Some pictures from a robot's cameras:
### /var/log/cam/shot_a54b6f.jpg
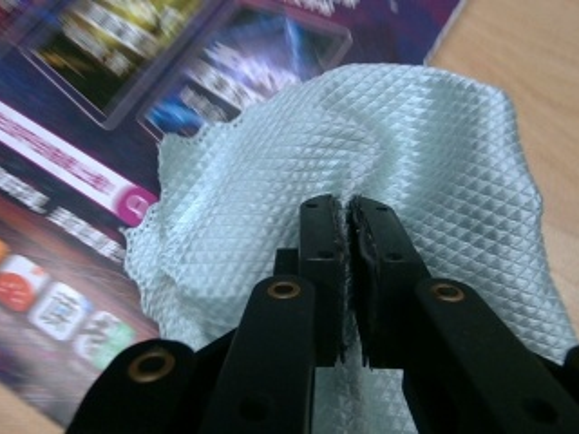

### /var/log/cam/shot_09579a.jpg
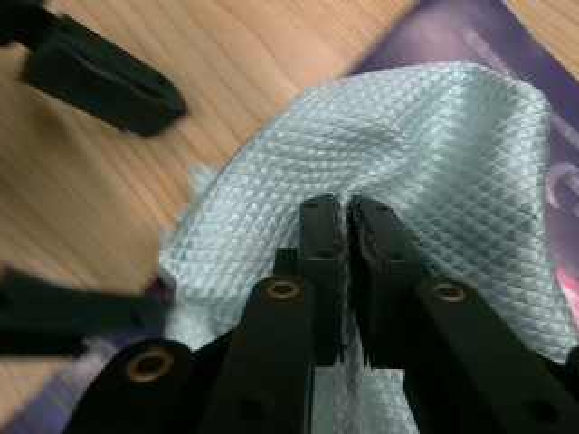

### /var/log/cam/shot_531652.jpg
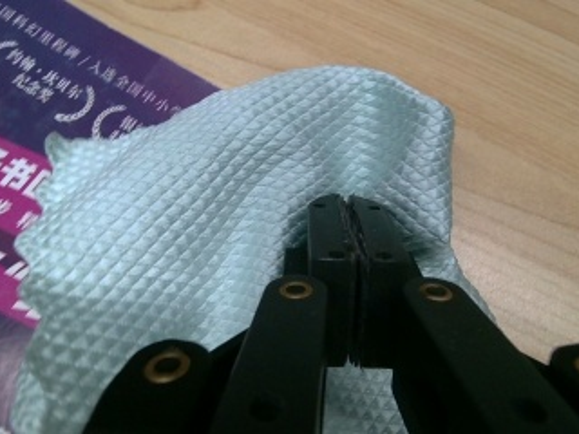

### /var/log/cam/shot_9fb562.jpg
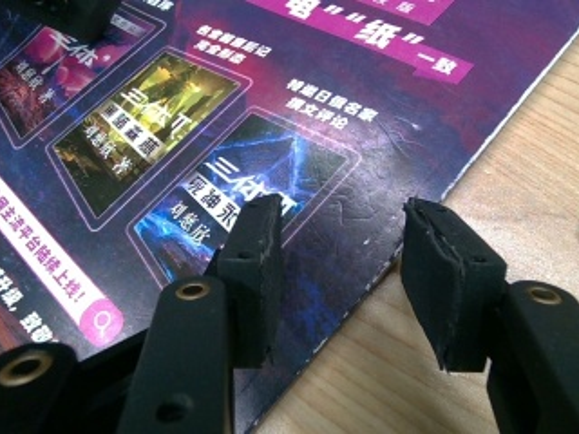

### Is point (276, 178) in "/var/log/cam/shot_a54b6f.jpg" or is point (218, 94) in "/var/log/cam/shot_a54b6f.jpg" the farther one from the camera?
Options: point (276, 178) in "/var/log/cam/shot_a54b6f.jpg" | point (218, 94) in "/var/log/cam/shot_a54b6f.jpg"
point (218, 94) in "/var/log/cam/shot_a54b6f.jpg"

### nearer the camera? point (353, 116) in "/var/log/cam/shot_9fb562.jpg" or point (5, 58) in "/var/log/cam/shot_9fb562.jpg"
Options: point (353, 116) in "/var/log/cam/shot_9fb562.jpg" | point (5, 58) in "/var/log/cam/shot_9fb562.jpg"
point (353, 116) in "/var/log/cam/shot_9fb562.jpg"

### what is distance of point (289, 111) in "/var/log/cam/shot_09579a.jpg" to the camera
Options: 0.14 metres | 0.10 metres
0.10 metres

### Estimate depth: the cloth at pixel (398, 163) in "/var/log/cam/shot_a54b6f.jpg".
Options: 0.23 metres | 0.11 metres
0.11 metres

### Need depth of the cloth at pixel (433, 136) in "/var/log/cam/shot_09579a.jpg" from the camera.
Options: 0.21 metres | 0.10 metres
0.10 metres

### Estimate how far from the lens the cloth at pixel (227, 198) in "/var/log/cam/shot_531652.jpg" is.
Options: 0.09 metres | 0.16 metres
0.09 metres

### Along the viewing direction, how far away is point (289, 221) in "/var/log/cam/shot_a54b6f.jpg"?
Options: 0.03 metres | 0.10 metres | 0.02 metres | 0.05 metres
0.10 metres

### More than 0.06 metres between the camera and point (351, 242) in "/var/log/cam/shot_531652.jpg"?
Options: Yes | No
Yes

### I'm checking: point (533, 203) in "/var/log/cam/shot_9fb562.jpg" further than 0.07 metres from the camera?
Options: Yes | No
Yes

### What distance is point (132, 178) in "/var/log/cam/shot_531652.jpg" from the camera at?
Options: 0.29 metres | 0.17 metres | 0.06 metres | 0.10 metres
0.10 metres

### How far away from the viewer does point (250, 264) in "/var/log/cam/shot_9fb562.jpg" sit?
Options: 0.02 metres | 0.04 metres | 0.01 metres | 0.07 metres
0.07 metres

